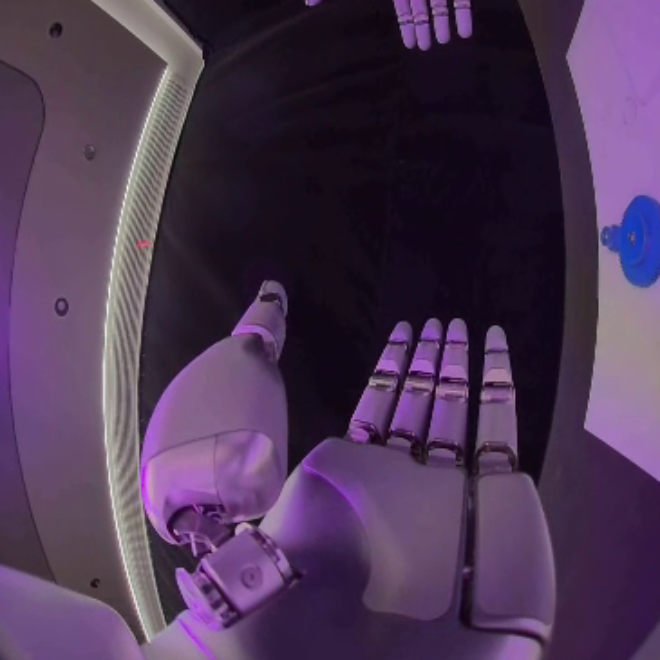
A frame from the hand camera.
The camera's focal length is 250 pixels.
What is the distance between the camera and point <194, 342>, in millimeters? 955
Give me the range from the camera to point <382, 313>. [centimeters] 62.0
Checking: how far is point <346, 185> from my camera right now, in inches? 26.1
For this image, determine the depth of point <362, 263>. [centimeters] 64.2
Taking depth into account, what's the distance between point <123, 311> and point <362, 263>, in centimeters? 122.5
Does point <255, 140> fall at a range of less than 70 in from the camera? Yes
